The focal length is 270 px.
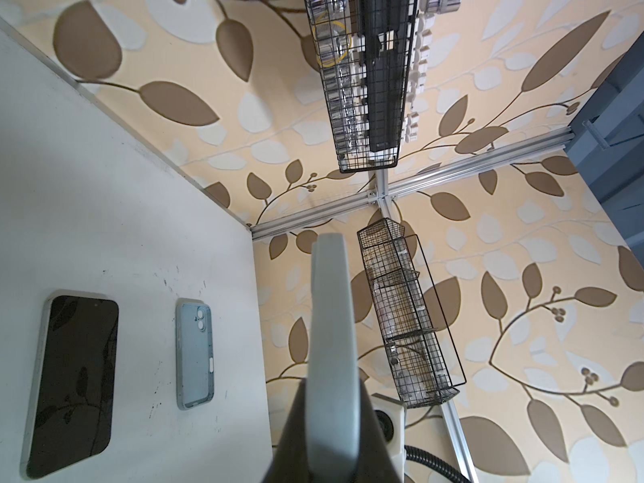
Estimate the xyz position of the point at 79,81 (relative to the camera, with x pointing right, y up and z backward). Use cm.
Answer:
(-34.5, 21.3, -39.7)

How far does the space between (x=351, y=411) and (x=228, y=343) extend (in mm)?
554

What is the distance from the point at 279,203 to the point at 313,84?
14.02 inches

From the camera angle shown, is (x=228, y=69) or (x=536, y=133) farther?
(x=536, y=133)

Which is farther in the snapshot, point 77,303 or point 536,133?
point 536,133

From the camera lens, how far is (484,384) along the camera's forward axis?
23.62 inches

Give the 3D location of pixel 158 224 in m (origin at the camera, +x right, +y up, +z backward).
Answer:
(-0.267, 0.025, -0.451)

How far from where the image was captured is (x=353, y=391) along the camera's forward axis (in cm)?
6.3

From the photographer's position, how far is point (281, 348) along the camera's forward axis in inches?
29.42

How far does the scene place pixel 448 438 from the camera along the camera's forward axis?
0.58 m

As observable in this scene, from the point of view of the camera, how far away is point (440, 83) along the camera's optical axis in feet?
1.70

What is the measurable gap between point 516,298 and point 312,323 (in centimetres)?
75.3

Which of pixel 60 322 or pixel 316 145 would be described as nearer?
pixel 60 322

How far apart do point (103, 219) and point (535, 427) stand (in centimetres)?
86.0

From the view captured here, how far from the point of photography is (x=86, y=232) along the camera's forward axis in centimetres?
33.5

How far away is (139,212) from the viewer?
421mm

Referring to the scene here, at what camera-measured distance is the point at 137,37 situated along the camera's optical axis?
1.198ft

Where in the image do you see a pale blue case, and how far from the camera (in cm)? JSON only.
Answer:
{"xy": [194, 355], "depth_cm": 45.0}
